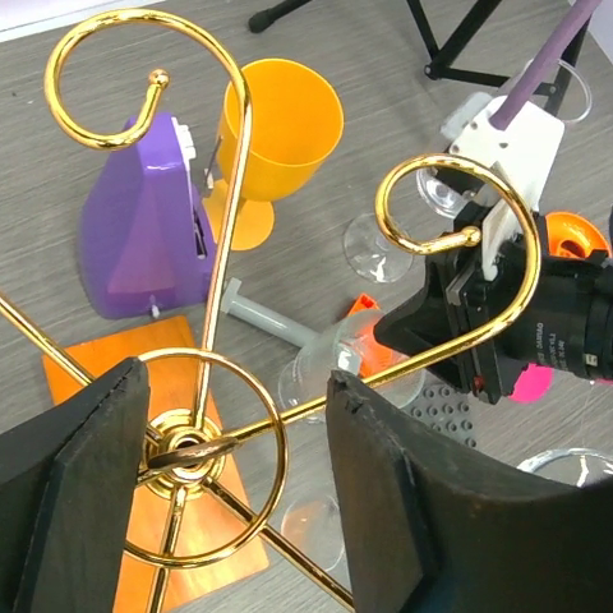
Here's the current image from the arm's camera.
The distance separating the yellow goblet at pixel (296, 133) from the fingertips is 30.1 centimetres.
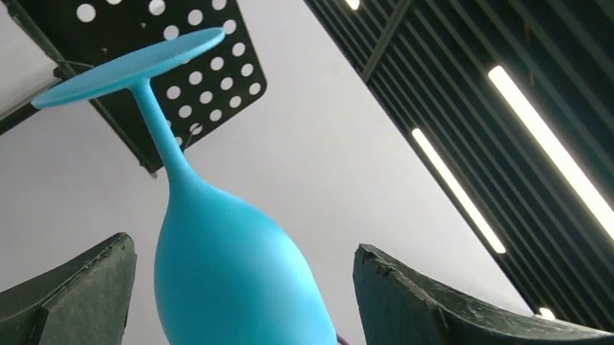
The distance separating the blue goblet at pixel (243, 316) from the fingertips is 2.5 centimetres.
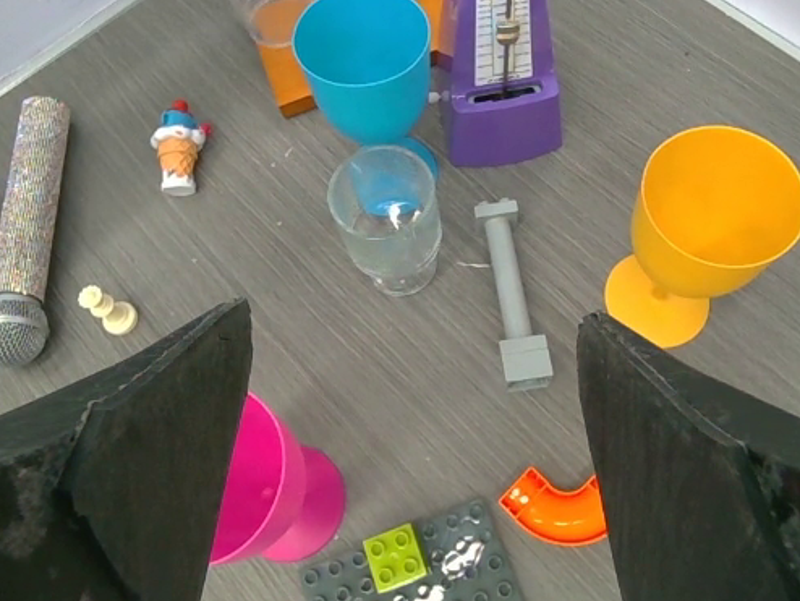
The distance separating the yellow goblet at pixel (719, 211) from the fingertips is 33.4 centimetres.
